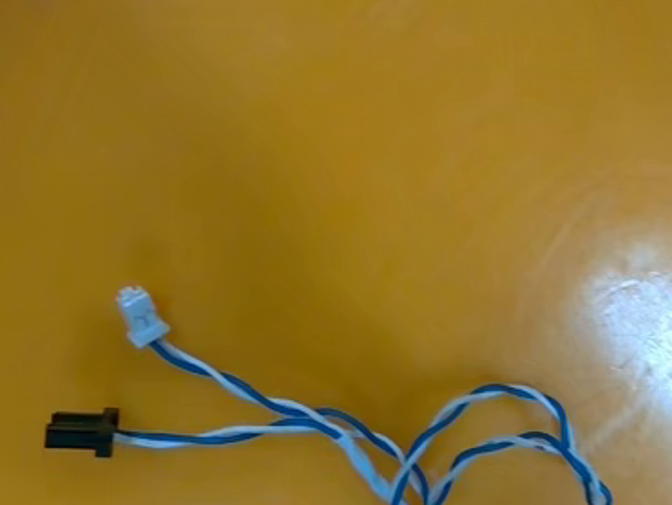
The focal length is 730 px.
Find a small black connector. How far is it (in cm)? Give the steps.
Pixel: (63, 428)
Endpoints: (46, 432), (116, 432)
Size in pixels = 116 - 46 = 70 px
True size ≈ 1.1 cm
Distance from the camera = focal length × true size / size in pixels = 730 × 1.1 / 70 = 11.5 cm
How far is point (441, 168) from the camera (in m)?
0.12
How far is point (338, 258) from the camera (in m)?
0.12
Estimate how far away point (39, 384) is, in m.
0.12
